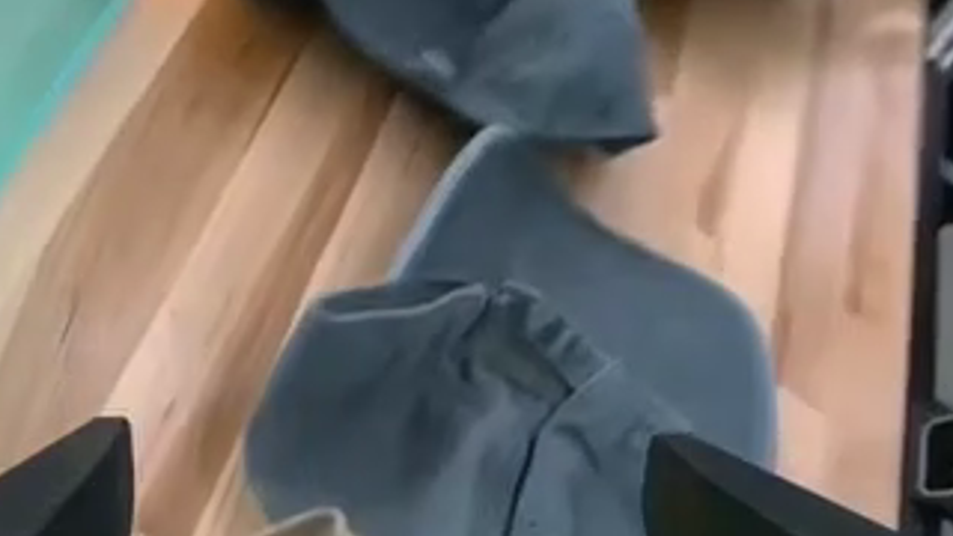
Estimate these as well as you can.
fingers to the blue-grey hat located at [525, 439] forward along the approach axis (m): 0.23
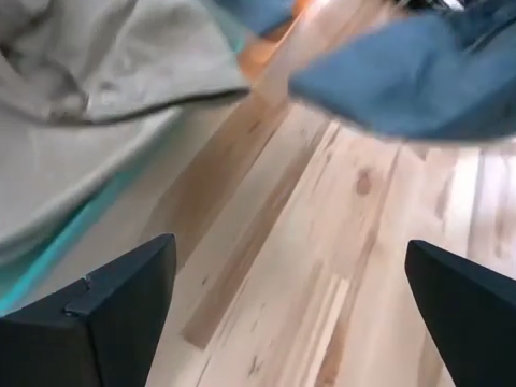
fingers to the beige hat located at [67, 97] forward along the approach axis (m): 0.14
